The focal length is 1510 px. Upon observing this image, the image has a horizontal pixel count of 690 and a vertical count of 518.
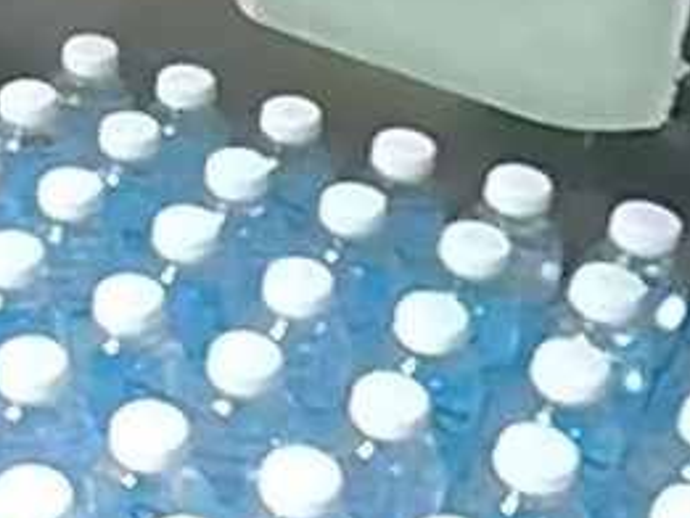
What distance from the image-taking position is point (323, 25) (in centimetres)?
83.5

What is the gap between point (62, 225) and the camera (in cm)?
74.0

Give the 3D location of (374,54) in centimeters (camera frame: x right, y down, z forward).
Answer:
(1.5, -11.2, 83.4)

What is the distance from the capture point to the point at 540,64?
0.80 m

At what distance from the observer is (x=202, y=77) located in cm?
83.3

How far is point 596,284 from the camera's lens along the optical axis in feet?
2.39

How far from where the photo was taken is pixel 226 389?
0.65 metres

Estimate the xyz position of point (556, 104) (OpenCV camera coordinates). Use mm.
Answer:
(106, -80, 809)

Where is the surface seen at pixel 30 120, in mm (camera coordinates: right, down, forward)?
(-171, -76, 809)

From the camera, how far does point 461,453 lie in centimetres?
70.8

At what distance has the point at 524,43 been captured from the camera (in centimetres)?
79.9

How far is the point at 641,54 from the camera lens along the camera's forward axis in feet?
2.56
